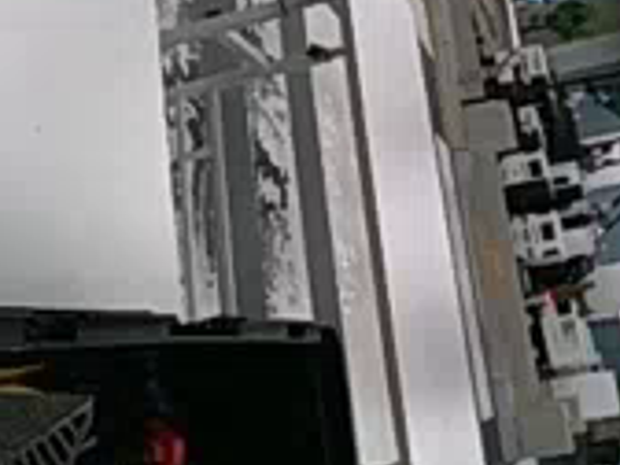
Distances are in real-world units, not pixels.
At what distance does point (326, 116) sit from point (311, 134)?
1.024ft

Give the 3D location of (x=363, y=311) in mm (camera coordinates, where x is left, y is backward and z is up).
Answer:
(-248, -3628, -352)

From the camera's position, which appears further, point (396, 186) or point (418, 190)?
point (418, 190)

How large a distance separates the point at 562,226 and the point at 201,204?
754.5cm

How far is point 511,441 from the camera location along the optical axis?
6410mm

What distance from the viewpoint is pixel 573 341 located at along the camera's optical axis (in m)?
8.97

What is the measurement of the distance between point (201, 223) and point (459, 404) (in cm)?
101.6

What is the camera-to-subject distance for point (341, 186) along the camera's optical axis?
3.69 m

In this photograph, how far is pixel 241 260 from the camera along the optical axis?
100.32 inches

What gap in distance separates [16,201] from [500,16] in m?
8.61

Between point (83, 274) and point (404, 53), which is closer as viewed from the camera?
point (83, 274)

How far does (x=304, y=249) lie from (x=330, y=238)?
1.097 feet

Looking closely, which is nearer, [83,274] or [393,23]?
[83,274]

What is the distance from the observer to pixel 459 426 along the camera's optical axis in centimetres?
156.9

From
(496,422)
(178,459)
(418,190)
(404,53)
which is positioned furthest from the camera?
(496,422)

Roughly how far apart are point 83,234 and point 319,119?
304.0cm

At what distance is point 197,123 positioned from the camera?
2.39 m

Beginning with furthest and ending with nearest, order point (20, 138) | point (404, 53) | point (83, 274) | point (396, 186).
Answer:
point (404, 53)
point (396, 186)
point (83, 274)
point (20, 138)

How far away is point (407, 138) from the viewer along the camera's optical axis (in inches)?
63.84

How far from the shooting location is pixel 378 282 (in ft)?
4.25

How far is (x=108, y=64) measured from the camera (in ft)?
2.05

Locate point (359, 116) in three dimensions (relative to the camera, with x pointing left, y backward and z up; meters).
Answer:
(-0.087, -1.356, 0.199)

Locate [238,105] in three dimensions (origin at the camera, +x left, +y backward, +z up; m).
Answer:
(0.239, -2.743, 0.437)
